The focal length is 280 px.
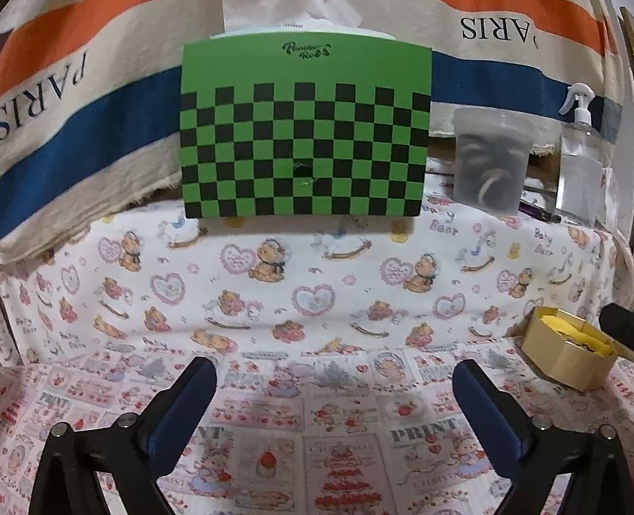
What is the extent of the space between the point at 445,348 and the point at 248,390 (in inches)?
7.68

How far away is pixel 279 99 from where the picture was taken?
0.527 feet

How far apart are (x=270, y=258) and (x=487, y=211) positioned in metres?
0.206

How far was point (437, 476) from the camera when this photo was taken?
130 mm

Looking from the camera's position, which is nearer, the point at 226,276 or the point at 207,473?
the point at 207,473

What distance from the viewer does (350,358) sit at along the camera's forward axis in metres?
0.251

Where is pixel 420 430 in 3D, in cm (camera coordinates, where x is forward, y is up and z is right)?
(17.0, -12.6, 7.5)

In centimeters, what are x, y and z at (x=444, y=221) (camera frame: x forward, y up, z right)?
(22.1, 3.2, 10.7)

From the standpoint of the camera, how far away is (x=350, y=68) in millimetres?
154

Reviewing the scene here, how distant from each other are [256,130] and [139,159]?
0.425 feet

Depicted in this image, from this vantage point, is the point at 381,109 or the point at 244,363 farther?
the point at 244,363

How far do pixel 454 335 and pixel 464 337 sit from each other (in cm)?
1.4

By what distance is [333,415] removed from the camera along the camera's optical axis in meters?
0.190

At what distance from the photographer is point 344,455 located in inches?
6.08

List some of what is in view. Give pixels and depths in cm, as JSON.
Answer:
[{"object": "printed cloth", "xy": [287, 293], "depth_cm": 23.4}]

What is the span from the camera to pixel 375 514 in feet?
0.362

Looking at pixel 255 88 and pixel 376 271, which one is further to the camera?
pixel 376 271

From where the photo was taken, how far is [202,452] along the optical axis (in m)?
0.146
